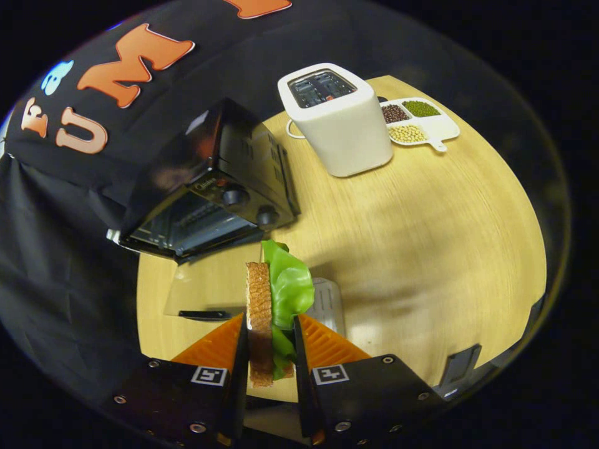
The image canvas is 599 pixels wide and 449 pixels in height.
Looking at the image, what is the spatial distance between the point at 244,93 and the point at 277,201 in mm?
468

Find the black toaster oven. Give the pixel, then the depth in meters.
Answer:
[222, 177], 0.210 meters

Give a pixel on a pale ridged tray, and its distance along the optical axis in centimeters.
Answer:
[327, 306], 22.1 centimeters

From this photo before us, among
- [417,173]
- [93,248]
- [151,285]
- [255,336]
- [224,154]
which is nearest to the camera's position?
[255,336]

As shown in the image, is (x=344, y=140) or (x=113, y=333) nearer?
(x=344, y=140)

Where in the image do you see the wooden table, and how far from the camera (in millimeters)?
(424, 249), 240 millimeters

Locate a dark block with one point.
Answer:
(461, 365)

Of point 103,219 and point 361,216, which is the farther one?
point 103,219

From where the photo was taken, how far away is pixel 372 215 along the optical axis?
0.291m

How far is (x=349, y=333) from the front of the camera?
0.253 metres

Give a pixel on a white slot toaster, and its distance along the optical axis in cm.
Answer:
[340,121], 22.4 cm

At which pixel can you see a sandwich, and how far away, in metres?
(260, 300), 0.124 metres

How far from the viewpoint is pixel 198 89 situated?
1.352 ft

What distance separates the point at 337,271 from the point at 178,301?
0.402 meters

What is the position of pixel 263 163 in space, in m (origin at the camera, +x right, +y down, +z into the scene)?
(-0.051, -0.105, 0.288)

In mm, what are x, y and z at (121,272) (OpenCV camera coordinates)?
(-900, 278, 728)

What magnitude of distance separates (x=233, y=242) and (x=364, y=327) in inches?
11.15

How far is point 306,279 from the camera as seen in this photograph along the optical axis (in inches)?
5.19

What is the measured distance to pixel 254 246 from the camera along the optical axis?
353 mm

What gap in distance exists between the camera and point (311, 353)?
85 mm

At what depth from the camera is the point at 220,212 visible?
39.4cm

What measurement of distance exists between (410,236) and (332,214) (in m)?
0.126

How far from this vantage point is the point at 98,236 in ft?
2.206
